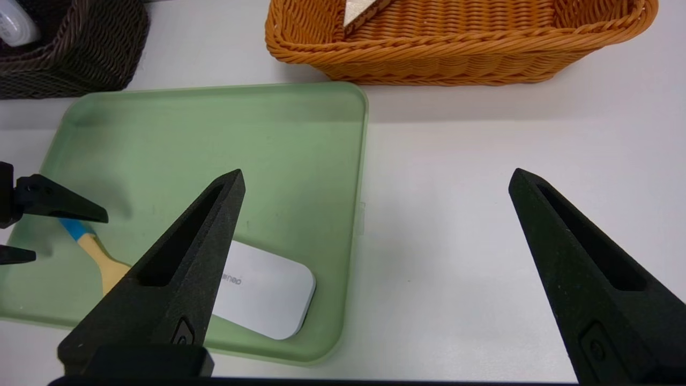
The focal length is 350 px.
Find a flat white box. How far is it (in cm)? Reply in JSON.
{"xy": [268, 292], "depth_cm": 27.7}
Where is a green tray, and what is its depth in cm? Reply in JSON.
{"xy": [214, 133], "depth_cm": 38.5}
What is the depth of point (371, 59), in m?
0.278
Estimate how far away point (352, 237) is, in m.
0.307
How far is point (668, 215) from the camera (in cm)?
26.9
